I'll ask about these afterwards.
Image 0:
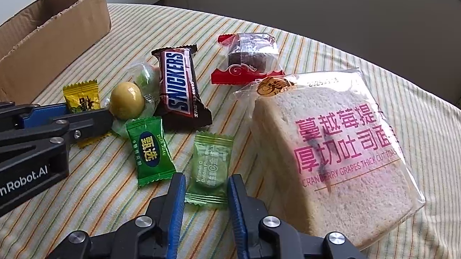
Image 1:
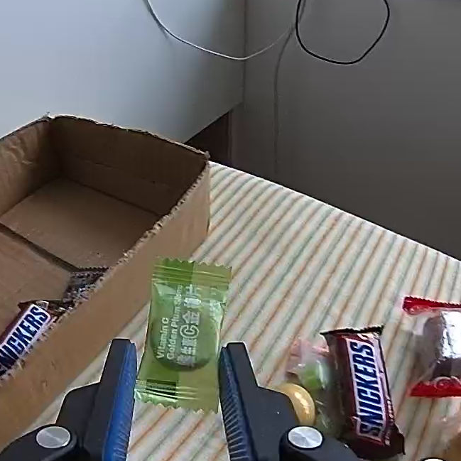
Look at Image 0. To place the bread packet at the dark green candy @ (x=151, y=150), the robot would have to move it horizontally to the left in the image.
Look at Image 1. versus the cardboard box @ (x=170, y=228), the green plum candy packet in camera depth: closer
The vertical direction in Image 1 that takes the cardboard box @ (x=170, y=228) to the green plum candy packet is down.
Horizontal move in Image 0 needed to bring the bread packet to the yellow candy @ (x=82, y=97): left.
